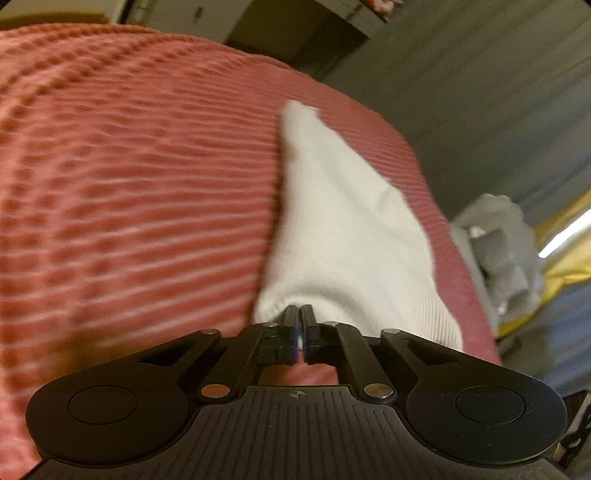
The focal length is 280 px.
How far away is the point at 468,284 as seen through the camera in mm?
508

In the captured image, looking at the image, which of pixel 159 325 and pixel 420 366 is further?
pixel 159 325

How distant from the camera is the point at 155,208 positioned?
0.538 ft

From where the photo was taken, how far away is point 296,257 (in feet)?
0.568

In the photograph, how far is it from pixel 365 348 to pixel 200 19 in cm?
130.8

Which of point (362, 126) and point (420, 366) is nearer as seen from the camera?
point (420, 366)

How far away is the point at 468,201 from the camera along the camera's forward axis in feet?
3.559

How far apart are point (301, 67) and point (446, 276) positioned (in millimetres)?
1776

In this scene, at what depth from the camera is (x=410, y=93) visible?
3.823ft

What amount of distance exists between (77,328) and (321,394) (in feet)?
0.409

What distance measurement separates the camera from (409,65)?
1131 mm

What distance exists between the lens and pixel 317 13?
130.1cm

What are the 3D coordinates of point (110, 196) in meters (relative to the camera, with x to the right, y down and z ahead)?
(-0.115, -0.029, 0.139)

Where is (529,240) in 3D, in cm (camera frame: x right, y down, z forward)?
(103.1, -1.3, 90.1)

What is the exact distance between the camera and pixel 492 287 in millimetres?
831

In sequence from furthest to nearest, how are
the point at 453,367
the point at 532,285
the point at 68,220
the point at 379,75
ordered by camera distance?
1. the point at 379,75
2. the point at 532,285
3. the point at 68,220
4. the point at 453,367

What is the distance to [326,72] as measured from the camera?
149.6 cm

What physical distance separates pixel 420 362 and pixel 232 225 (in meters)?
0.164

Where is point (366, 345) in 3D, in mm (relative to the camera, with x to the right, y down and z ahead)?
(23, 34, 85)

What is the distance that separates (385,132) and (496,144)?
2.699 ft

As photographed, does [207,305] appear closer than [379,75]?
Yes

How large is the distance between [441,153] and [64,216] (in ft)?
4.484

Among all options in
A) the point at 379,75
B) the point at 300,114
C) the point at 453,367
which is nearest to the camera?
the point at 453,367
